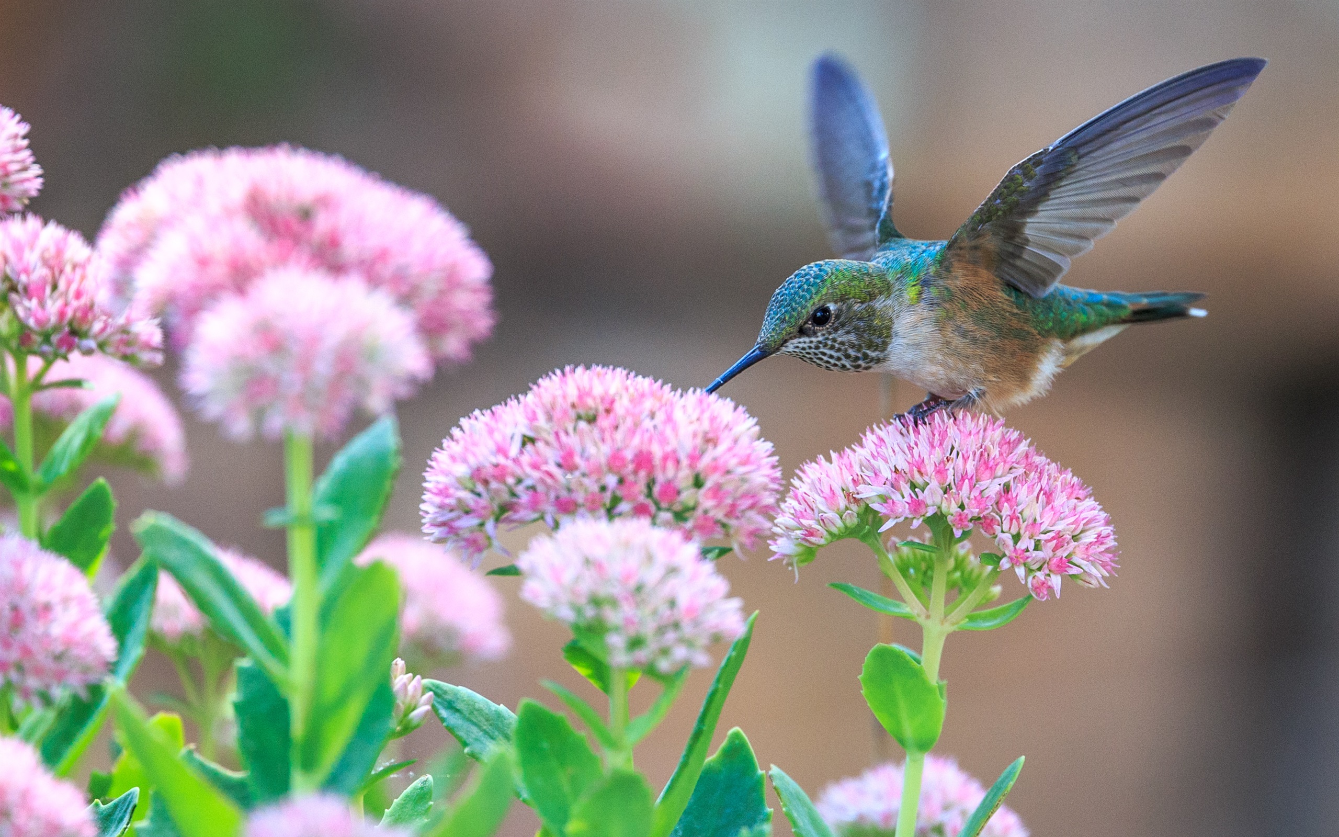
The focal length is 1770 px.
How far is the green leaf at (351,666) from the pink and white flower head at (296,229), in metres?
0.057 m

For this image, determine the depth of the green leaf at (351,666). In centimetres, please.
20.0 cm

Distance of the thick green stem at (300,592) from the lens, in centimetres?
20.3 cm

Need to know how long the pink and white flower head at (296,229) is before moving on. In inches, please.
1.9 in

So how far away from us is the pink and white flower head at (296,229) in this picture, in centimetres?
22.2 cm

